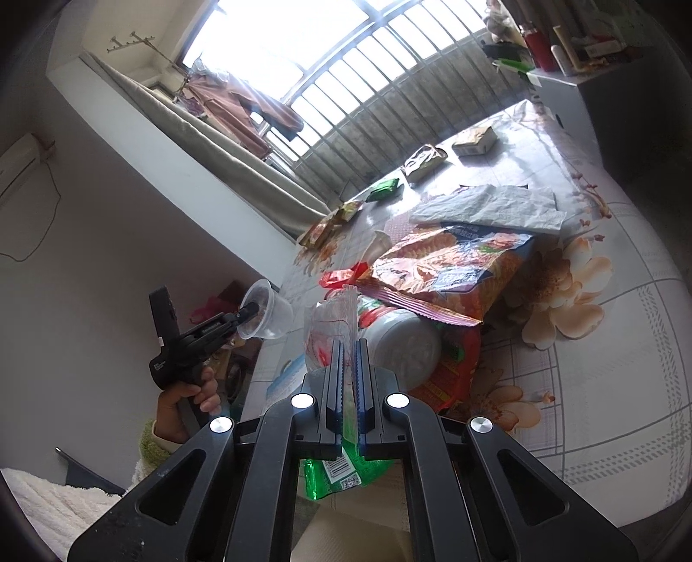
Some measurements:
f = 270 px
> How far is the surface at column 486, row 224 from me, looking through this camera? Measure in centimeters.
22.5 cm
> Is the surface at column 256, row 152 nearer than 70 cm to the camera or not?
no
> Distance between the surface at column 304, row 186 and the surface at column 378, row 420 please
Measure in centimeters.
245.8 cm
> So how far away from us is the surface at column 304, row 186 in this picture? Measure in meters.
2.295 m
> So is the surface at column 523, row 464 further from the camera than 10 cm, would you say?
no
